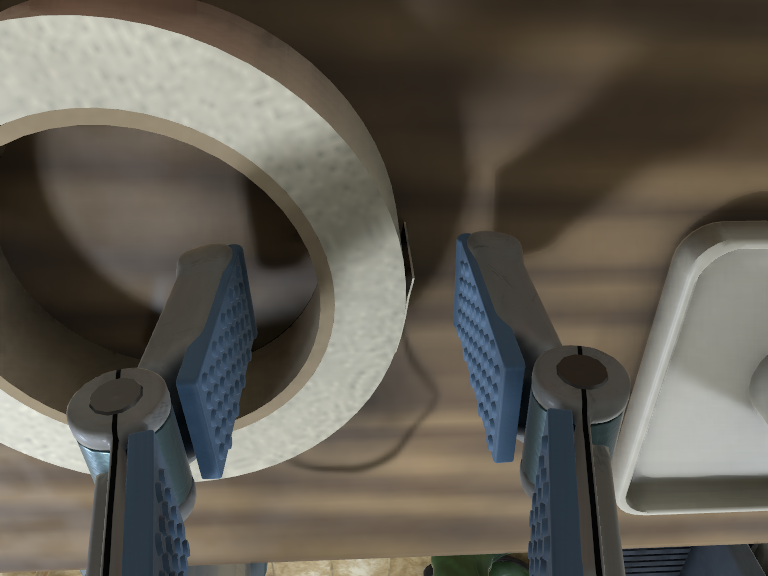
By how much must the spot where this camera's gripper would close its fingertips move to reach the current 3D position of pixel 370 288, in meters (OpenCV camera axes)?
(0.004, -0.007, -0.001)

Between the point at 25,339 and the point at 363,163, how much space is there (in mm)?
95

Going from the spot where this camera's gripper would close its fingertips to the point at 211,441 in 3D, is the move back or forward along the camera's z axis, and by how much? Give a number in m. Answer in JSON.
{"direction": "back", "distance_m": 0.025}

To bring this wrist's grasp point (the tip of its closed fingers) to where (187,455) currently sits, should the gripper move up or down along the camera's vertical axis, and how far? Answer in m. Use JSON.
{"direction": "down", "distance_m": 0.024}

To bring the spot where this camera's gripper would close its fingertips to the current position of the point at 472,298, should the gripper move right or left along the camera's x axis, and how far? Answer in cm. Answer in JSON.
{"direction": "right", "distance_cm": 2.3}

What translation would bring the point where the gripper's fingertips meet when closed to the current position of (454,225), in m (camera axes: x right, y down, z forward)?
(0.023, -0.022, 0.020)

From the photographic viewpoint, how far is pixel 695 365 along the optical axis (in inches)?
7.15

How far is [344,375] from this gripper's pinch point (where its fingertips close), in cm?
1.8

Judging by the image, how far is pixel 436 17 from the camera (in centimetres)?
13.0

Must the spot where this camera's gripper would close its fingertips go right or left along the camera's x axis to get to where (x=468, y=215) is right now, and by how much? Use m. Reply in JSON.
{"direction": "right", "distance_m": 0.026}

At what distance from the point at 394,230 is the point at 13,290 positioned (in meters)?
0.096

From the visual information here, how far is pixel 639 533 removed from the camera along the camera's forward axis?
22.9cm

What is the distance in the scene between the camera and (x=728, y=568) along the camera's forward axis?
1538 mm

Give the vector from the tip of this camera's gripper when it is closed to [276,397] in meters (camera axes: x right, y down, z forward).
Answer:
(-0.019, 0.019, 0.015)

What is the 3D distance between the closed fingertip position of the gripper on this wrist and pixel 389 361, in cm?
1.6

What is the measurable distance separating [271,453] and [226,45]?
3.81 inches

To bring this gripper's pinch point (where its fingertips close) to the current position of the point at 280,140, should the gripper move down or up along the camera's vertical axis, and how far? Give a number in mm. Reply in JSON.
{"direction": "up", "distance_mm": 33}

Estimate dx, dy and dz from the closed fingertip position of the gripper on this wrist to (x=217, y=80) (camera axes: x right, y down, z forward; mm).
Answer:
(-22, -42, -26)

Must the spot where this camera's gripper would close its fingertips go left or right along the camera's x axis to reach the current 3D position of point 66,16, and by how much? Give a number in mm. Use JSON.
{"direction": "left", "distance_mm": 44}

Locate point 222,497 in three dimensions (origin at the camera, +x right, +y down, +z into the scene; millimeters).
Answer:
(-52, 67, 208)
